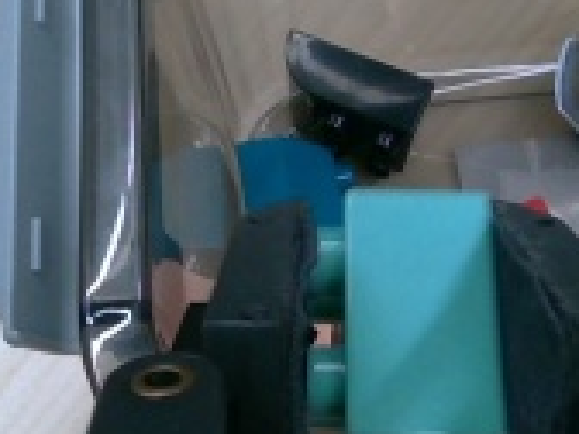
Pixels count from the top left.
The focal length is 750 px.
Give me the depth of pixel <473, 394>. [cm] Round it. Answer: 9 centimeters
Give me the depth of pixel <566, 108>. [cm] Round it. Answer: 23 centimeters
Give me the depth of pixel <201, 194>. [cm] Round it. Answer: 17 centimeters
Give me the depth of pixel <284, 284>. [cm] Round it. Answer: 9 centimeters
Give me the depth of pixel <246, 136>. [cm] Round it. Answer: 26 centimeters
